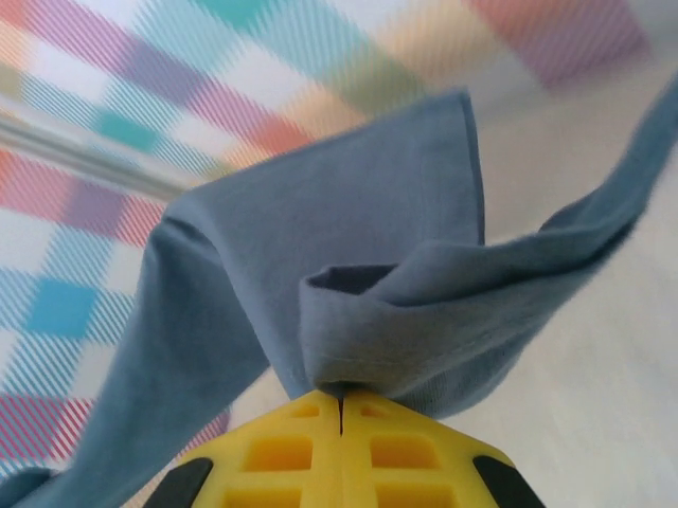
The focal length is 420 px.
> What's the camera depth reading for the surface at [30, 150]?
The distance between the lens and the surface at [30, 150] is 65.1 centimeters.
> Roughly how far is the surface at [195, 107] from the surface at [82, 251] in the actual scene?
As the crow flies, the surface at [195, 107] to the surface at [82, 251] is 33.3 centimeters.
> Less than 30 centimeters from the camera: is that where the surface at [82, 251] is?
Nope
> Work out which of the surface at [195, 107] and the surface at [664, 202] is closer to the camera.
The nearer to the camera, of the surface at [195, 107] and the surface at [664, 202], is the surface at [664, 202].
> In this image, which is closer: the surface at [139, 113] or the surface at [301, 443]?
When the surface at [139, 113] and the surface at [301, 443] are compared by distance to the camera, the closer is the surface at [301, 443].
